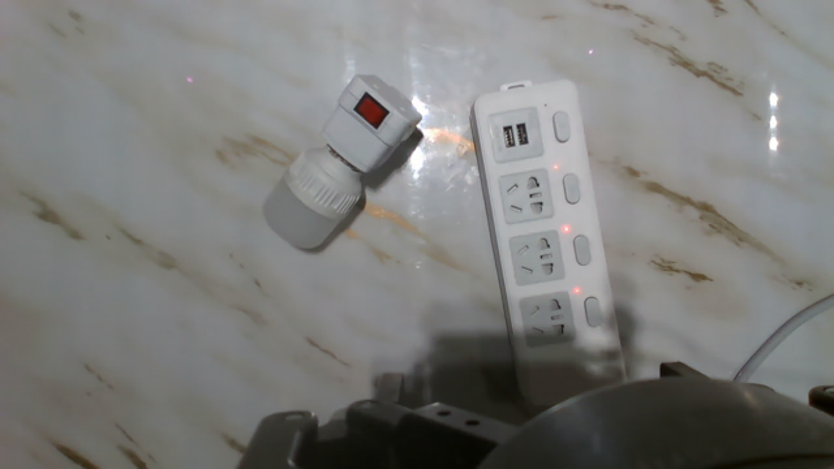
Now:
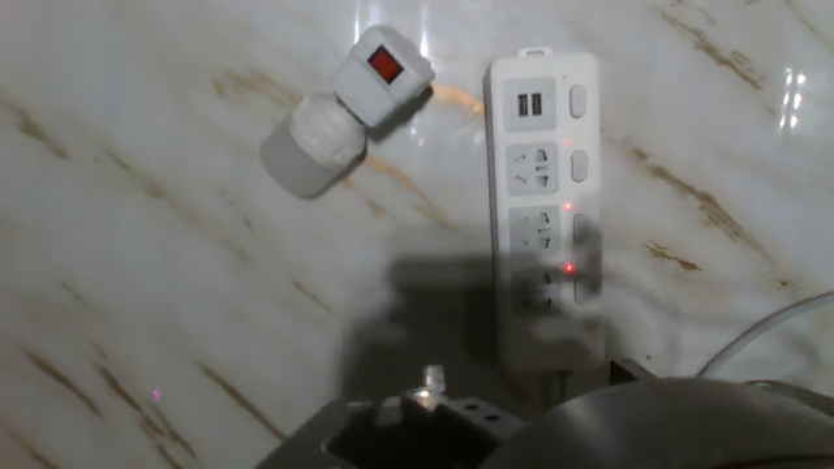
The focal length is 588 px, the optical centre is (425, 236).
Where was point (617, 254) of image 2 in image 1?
[623, 273]
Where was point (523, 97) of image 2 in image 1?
[508, 128]
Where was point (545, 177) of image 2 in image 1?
[540, 203]
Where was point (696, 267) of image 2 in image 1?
[706, 278]
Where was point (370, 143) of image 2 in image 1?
[368, 191]
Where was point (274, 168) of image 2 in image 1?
[276, 224]
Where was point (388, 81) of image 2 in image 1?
[376, 126]
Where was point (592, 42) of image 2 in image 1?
[569, 72]
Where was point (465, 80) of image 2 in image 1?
[452, 121]
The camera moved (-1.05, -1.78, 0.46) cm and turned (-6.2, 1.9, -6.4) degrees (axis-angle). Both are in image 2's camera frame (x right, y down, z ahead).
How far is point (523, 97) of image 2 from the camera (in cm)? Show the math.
Same point in image 1: (508, 128)
Lens distortion: small
Without the rotation = (508, 128) rotated by (6.2, -1.9, 6.4) degrees = (505, 71)
Parallax in y = 71 - 97 = -26 px
Pixels from centre = 71 - 236 = -165 px
Depth = (focal length * move down - pixels from centre * move ahead) / parallax = (588 * (-1.78) - (-165) * 0.46) / (-26) = (-1046.64 - (-75.9)) / (-26) = -970.74 / (-26) = 37.3 cm
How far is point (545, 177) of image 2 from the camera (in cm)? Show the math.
Same point in image 1: (540, 203)
Lens distortion: small
Without the rotation = (540, 203) rotated by (6.2, -1.9, 6.4) degrees = (528, 151)
Parallax in y = 151 - 177 = -26 px
Pixels from centre = 151 - 236 = -85 px
Depth = (focal length * move down - pixels from centre * move ahead) / parallax = (588 * (-1.78) - (-85) * 0.46) / (-26) = (-1046.64 - (-39.1)) / (-26) = -1007.54 / (-26) = 38.8 cm
